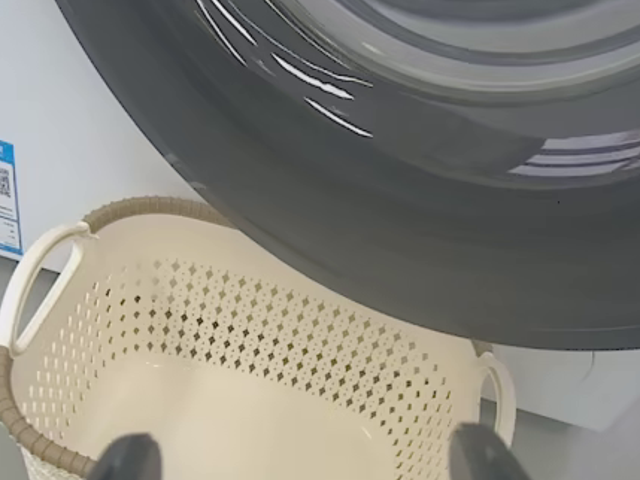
<question>Where along the depth axis is the point at (63,288), counting from the camera?</question>
<answer>43.3 cm</answer>
<question>Where along the depth axis is the point at (214,455), counting from the camera?</question>
<answer>50.9 cm</answer>
<question>Where along the depth axis is the point at (155,330), counting from the camera?</question>
<answer>53.5 cm</answer>
<question>Where along the depth axis is the point at (369,397), counting from the camera?</question>
<answer>54.9 cm</answer>
